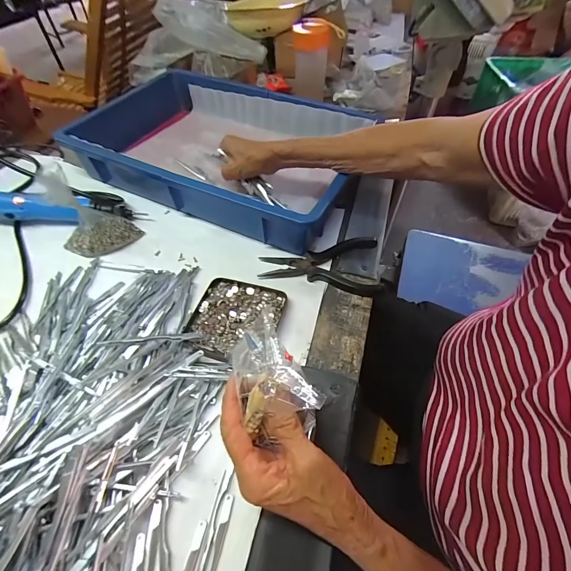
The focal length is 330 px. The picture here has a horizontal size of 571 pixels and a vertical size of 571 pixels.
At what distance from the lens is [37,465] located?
0.256 metres

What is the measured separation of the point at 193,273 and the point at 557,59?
2.411 m

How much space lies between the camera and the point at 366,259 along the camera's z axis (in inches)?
16.84

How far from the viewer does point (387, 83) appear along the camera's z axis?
0.820 m

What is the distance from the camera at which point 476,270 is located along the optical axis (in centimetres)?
115.0

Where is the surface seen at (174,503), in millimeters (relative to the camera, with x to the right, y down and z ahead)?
(-91, 179, 267)

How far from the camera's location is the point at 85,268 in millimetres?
427

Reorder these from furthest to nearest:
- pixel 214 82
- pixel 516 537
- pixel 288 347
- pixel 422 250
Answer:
pixel 422 250, pixel 214 82, pixel 288 347, pixel 516 537

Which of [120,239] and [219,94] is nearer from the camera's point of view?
[120,239]

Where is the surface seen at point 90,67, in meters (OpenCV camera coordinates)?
(-0.756, -0.847, 1.263)

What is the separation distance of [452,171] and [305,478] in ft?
1.040

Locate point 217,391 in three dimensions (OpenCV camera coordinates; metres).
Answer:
(-0.067, 0.104, 0.320)

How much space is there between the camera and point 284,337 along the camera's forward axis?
356mm

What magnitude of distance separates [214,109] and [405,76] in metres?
0.514

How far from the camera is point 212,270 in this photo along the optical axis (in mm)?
421

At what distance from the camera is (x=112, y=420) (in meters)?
0.283

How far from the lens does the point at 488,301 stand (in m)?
1.060

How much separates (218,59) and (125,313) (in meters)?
0.649

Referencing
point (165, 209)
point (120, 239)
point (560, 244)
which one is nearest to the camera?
point (560, 244)

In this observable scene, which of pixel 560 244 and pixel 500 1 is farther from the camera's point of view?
pixel 500 1

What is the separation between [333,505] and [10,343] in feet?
1.204

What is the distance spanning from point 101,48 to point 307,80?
93.6 cm

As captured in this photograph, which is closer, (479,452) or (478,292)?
(479,452)
